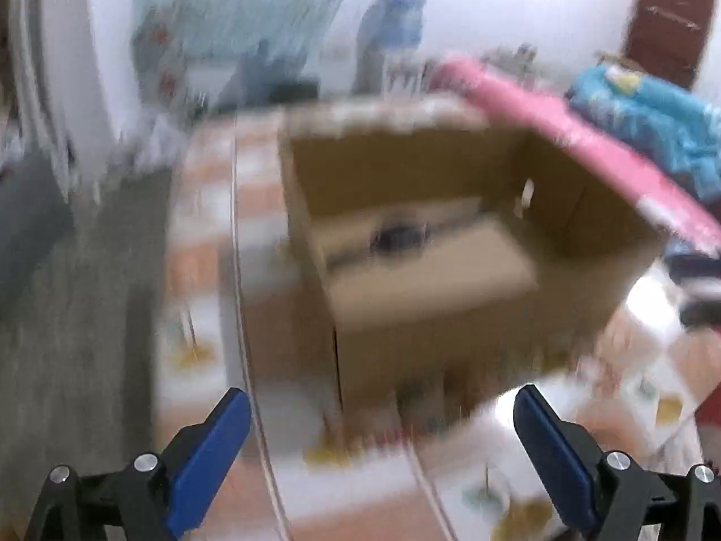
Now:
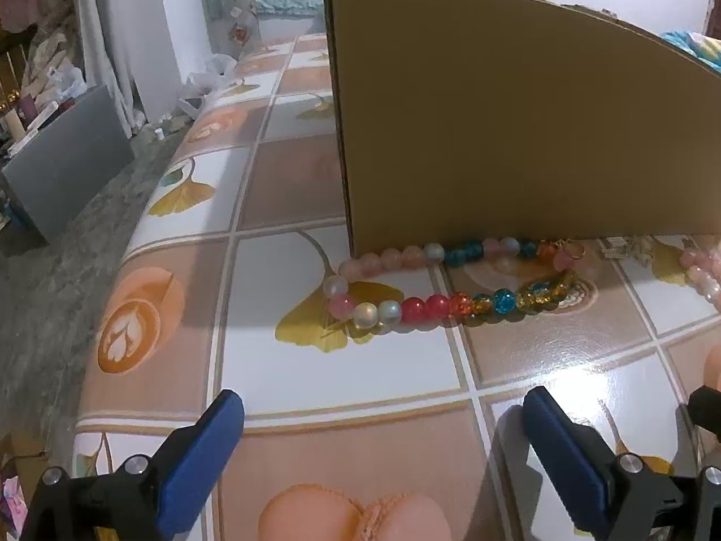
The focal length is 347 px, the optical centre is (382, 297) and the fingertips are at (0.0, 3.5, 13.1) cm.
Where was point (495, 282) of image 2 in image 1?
[430, 410]
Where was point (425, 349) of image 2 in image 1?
[394, 463]
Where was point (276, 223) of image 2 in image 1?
[279, 377]
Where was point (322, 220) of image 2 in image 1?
[312, 376]
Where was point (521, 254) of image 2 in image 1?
[446, 387]
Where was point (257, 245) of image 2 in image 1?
[271, 398]
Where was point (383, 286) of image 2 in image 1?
[363, 424]
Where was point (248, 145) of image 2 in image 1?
[231, 301]
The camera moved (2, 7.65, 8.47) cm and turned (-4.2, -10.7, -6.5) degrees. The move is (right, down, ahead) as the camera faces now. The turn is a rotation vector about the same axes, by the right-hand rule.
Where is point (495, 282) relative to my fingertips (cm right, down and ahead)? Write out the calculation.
In image 1: (430, 410)
Lens distortion: too large to triangulate
Estimated depth ≈ 14.7 cm
Right of the camera = (x − centre x) × depth / focal length = (495 − 382) × 14.7 / 347 = 4.8 cm
Down from the camera = (y − centre y) × depth / focal length = (282 − 297) × 14.7 / 347 = -0.6 cm
From the fingertips = (right, down, depth) − fingertips = (4.8, -0.6, 14.7) − (0.0, 3.5, 13.1) = (4.8, -4.1, 1.6) cm
Is that point where the fingertips would close? no
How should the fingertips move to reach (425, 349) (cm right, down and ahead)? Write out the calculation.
In image 1: (394, 463)
Lens distortion: too large to triangulate
Estimated depth ≈ 12.8 cm
Right of the camera = (x − centre x) × depth / focal length = (425 − 382) × 12.8 / 347 = 1.6 cm
Down from the camera = (y − centre y) × depth / focal length = (349 − 297) × 12.8 / 347 = 1.9 cm
From the fingertips = (right, down, depth) − fingertips = (1.6, 1.9, 12.8) − (0.0, 3.5, 13.1) = (1.6, -1.6, -0.3) cm
Is that point where the fingertips would close? maybe
